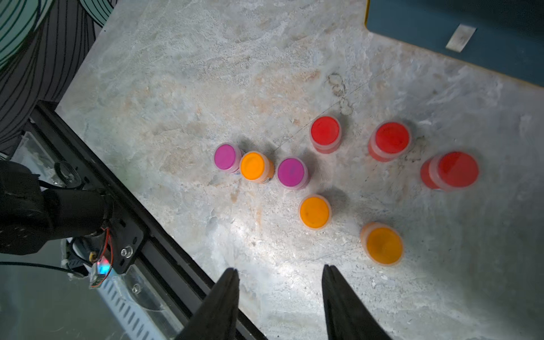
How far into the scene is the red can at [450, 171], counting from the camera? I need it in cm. 16.3 cm.
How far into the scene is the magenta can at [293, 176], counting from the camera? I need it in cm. 20.5 cm.
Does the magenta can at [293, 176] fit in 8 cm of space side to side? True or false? True.
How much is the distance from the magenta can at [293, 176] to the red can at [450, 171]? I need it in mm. 137 mm.
